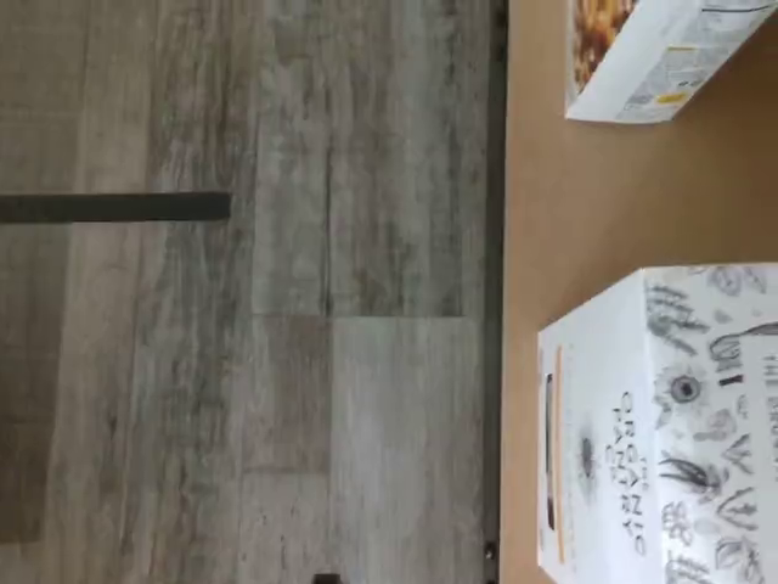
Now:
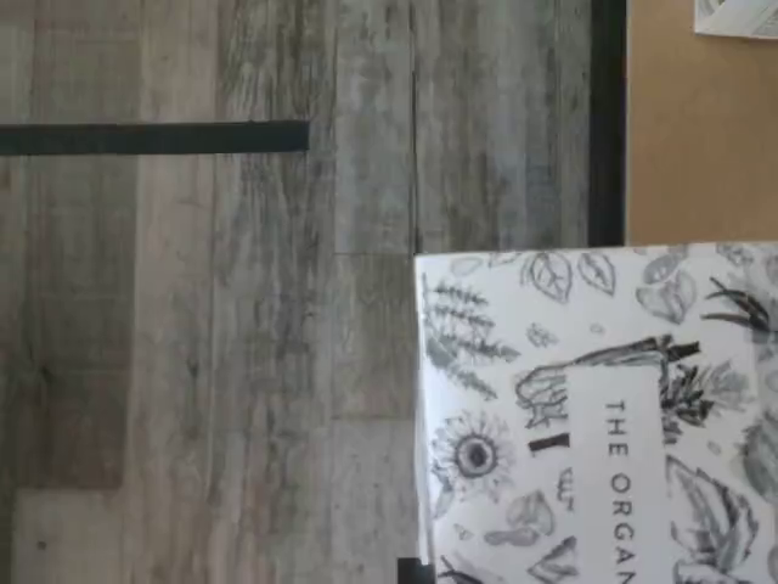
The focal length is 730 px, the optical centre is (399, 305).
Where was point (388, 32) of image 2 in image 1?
[306, 113]
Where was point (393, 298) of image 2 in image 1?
[304, 357]
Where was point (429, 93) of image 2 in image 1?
[342, 167]
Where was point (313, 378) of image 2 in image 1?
[225, 433]
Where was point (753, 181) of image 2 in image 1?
[617, 250]
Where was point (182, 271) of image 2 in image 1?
[107, 331]
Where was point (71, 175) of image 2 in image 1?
[8, 242]
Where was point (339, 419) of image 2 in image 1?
[249, 472]
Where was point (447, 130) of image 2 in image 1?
[358, 202]
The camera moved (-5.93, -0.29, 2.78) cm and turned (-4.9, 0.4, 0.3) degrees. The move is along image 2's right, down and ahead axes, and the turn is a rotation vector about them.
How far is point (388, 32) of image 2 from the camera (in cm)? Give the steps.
Same point in image 1: (306, 113)
Lens distortion: small
With the camera's turn undone = (306, 113) rotated by (4.9, -0.4, -0.3) degrees = (297, 45)
Parallax in x = 297 - 388 = -91 px
Pixels from centre = 297 - 399 = -102 px
Depth = (focal length · move right - pixels from centre · move ahead) / parallax = (730 · (-5.93) - (-102) · 2.78) / (-91) = (-4328.9 - (-283.56)) / (-91) = -4045.34 / (-91) = 44.5 cm
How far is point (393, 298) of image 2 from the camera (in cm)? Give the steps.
Same point in image 1: (304, 357)
Lens distortion: small
With the camera's turn undone = (304, 357) rotated by (4.9, -0.4, -0.3) degrees = (299, 295)
Parallax in x = 299 - 393 = -94 px
Pixels from centre = 299 - 399 = -100 px
Depth = (focal length · move right - pixels from centre · move ahead) / parallax = (730 · (-5.93) - (-100) · 2.78) / (-94) = (-4328.9 - (-278)) / (-94) = -4050.9 / (-94) = 43.1 cm
